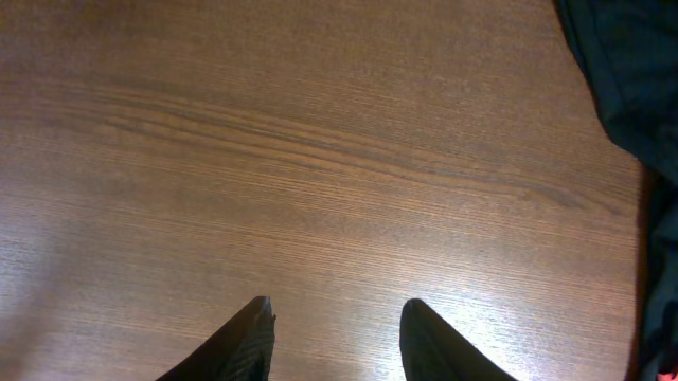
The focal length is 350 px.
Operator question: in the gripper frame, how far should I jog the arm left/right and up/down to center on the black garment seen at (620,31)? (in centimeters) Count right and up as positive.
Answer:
+25.0, +7.4
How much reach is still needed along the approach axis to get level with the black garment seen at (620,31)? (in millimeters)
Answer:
263
